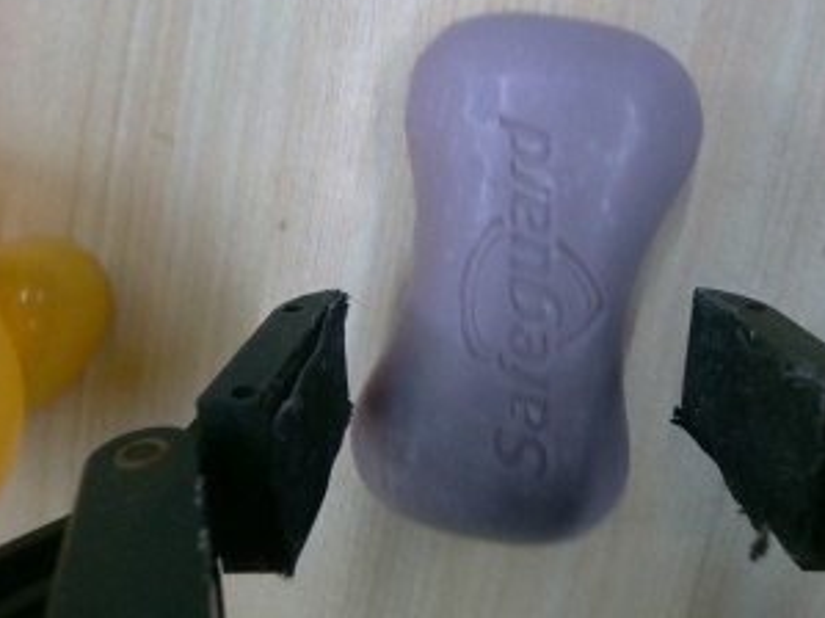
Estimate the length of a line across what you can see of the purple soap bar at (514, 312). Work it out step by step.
True size ~ 9.0 cm
Edges: (470, 533), (573, 19)
Apparent size = sqrt((573 - 470)**2 + (533 - 19)**2) = 524 px
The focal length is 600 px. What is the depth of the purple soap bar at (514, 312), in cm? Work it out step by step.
Distance = focal length * true size / apparent size = 600 * 9.0 / 524 = 10.3 cm
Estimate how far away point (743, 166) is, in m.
0.123
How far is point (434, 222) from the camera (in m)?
0.103
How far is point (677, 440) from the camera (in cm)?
13.1
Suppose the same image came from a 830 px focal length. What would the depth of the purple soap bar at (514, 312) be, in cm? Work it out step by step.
Distance = focal length * true size / apparent size = 830 * 9.0 / 524 = 14.3 cm
